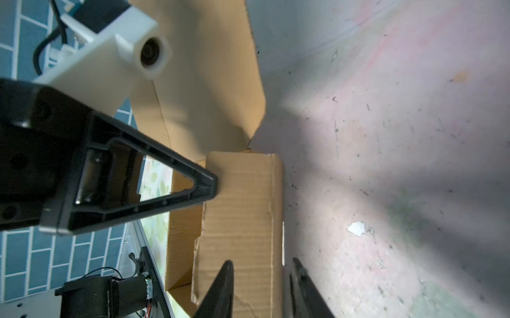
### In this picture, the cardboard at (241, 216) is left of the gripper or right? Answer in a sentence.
To center on the cardboard at (241, 216), the arm must translate left.

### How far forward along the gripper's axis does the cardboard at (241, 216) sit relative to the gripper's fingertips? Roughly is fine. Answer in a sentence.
Only counting the approach direction, the cardboard at (241, 216) is forward of the fingertip plane by 4 cm.

